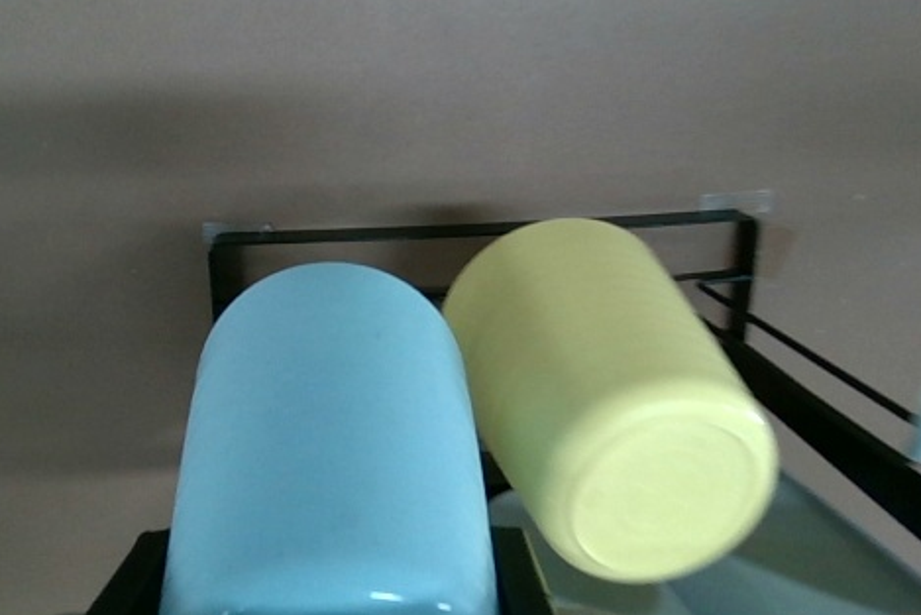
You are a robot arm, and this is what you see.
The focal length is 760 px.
longest extent of the yellow cup located at <637, 450> (inches) ... 4
